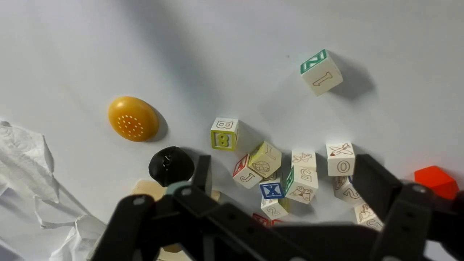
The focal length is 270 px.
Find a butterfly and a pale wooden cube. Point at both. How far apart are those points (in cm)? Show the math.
Butterfly: at (306, 156), depth ~ 34.5 cm
Pale wooden cube: at (321, 74), depth ~ 26.4 cm
Offset in the image plane ~ 8.9 cm
Depth offset = 34.5 - 26.4 = 8.1 cm
Total distance = sqrt(offset in the image plane**2 + depth offset**2) = sqrt(8.9**2 + 8.1**2) = 12.0 cm
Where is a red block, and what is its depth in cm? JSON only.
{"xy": [430, 177], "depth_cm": 31.7}
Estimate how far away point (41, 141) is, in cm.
44.6
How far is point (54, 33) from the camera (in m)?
0.329
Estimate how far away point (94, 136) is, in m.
0.416
